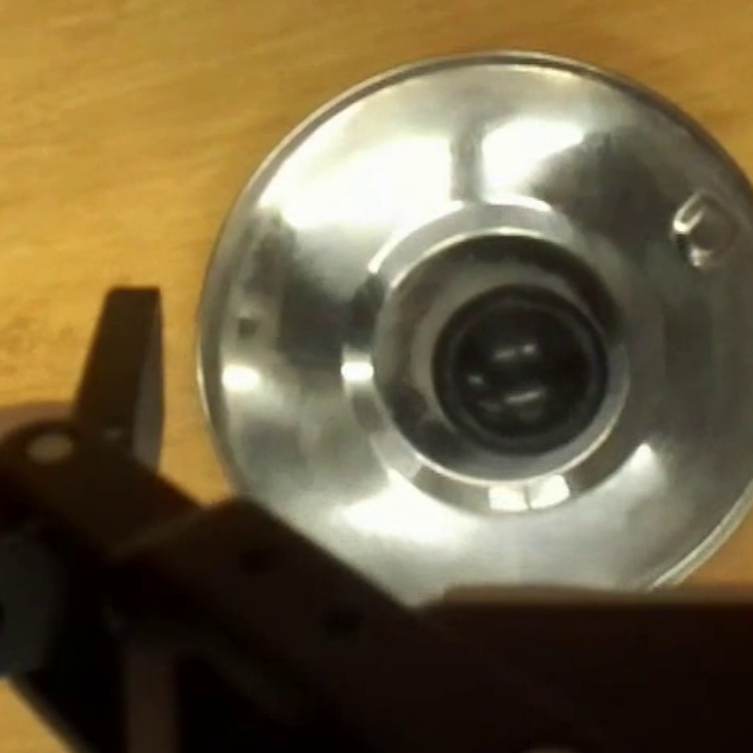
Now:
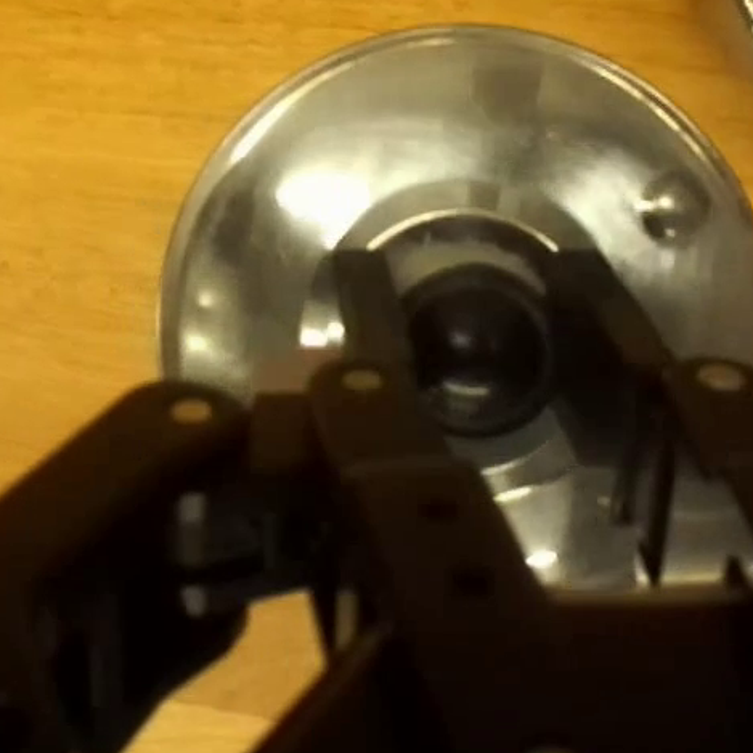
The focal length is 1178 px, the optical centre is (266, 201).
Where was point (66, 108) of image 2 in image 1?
[96, 5]
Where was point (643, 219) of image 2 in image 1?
moved
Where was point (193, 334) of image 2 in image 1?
moved
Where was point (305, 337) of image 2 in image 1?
moved
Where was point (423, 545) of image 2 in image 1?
on the gripper
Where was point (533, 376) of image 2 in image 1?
moved
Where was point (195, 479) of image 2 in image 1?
on the gripper
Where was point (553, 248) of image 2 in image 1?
moved
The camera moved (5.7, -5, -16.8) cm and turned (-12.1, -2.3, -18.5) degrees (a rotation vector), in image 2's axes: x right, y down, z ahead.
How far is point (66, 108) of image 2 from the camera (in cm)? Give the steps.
Match in image 1: (96, 5)
Lens distortion: small
With the camera's turn undone = (96, 5) rotated by (12.1, 2.3, 18.5) degrees = (251, -299)
Parallax in y = -299 - 108 = -407 px
Pixels from centre = -299 - 201 = -500 px
Depth = (focal length · move down - pixels from centre · move ahead) / parallax = (1178 · (-5) - (-500) · (-16.8)) / (-407) = (-5890 - 8400) / (-407) = -14290 / (-407) = 35.1 cm
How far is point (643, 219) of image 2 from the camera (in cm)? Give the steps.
Match in image 1: it moved, so can't triangulate
Depth by eye ≈ 18.0 cm
